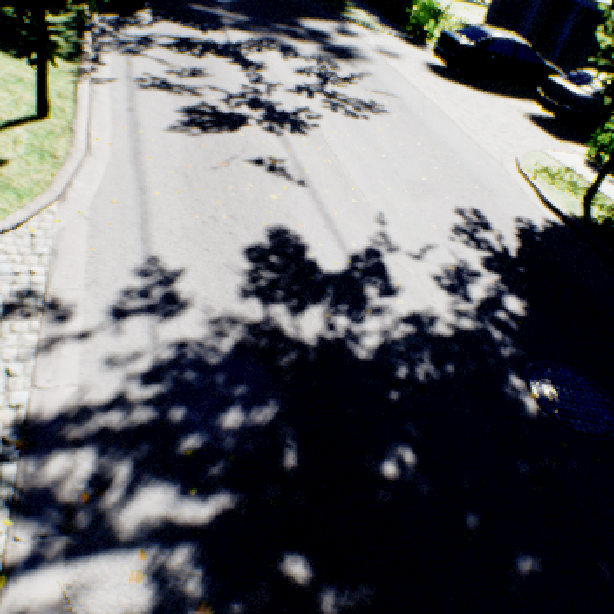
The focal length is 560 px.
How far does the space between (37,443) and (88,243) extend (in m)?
2.80

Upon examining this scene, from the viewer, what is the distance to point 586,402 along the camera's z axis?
21.6ft

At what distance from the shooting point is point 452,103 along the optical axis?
1549cm

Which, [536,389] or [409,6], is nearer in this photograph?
[536,389]

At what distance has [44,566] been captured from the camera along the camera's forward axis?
3.86 metres

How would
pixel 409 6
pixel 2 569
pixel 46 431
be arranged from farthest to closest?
pixel 409 6 > pixel 46 431 > pixel 2 569

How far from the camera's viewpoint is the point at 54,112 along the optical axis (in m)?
8.77

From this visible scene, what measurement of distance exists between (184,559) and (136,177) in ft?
18.3

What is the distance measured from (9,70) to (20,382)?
7216mm

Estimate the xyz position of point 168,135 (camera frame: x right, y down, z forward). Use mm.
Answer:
(-2358, -2961, 9410)

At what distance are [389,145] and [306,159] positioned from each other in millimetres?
2516

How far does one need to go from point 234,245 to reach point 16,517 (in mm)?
4096

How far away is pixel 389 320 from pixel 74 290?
360cm

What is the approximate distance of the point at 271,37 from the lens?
16.3m

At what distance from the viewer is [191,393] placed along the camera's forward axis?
17.2ft

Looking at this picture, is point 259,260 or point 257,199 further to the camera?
point 257,199

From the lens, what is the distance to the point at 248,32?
1614 centimetres

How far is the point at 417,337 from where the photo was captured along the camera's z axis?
6742 mm

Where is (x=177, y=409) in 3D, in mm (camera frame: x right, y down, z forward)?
(-1142, 882, 5066)

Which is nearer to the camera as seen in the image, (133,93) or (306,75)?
(133,93)

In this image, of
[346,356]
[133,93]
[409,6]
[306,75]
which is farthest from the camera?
[409,6]

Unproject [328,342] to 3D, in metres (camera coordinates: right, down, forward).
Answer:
(0.25, 0.38, 6.27)

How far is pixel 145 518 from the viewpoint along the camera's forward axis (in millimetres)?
4259
